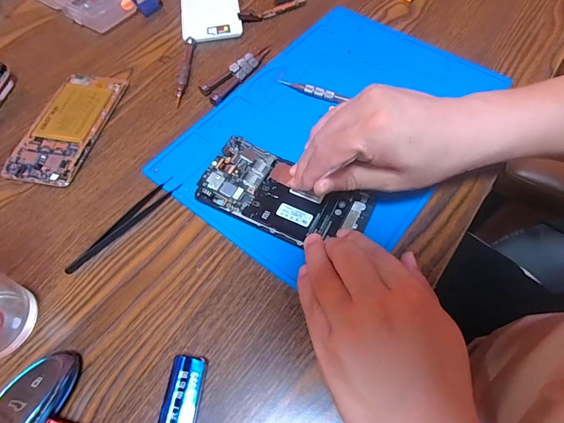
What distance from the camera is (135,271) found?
0.300 m

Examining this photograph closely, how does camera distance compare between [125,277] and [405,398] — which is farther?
[125,277]

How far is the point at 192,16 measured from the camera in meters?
0.461

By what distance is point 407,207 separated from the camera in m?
0.309

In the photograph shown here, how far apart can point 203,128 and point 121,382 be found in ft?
0.772

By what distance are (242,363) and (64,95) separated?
0.336 m

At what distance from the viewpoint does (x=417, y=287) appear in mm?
227

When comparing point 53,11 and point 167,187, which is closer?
point 167,187

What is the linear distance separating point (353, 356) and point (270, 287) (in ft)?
0.299

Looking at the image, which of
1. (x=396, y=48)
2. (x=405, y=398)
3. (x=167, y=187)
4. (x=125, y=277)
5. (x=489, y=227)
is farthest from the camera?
(x=489, y=227)

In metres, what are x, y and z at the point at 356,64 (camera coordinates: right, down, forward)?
(0.086, -0.167, 0.407)

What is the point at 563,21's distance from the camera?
0.421 meters

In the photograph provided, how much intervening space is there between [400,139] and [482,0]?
354mm

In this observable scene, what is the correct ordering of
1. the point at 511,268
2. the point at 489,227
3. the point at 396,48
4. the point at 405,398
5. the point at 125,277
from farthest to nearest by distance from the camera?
the point at 489,227 > the point at 511,268 > the point at 396,48 > the point at 125,277 > the point at 405,398

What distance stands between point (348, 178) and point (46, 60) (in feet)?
1.332

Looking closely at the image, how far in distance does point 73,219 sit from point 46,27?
306 millimetres

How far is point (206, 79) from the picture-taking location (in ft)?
1.358

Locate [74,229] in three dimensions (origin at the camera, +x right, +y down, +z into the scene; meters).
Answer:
(-0.181, 0.016, 0.325)

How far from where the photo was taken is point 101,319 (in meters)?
0.283

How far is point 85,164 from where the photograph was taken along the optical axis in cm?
36.1

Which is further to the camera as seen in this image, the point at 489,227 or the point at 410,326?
the point at 489,227

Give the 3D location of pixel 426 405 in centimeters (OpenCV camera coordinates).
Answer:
(8.2, 11.0, 19.7)

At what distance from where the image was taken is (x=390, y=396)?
203 millimetres
